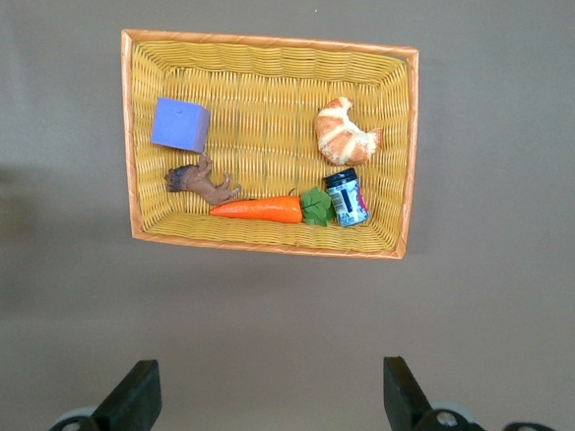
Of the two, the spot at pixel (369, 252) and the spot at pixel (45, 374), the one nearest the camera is the spot at pixel (369, 252).
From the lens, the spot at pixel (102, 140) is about 0.60m away.
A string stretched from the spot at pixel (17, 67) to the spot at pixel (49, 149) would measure 0.13m.
